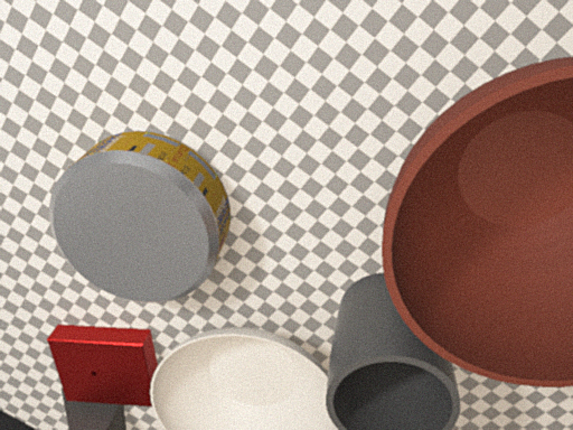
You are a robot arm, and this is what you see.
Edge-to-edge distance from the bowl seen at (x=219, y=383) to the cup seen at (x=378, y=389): 0.8 cm
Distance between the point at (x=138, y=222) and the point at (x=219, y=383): 13.8 cm
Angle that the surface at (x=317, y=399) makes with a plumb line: 52 deg
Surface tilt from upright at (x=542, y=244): 43 deg
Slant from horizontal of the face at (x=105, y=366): 0 deg
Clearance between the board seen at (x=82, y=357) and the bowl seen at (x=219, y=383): 1.5 cm
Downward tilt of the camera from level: 61 deg
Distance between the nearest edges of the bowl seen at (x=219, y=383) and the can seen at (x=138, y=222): 2.6 cm
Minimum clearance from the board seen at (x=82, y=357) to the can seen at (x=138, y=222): 4.6 cm
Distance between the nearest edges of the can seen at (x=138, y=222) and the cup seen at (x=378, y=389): 7.0 cm
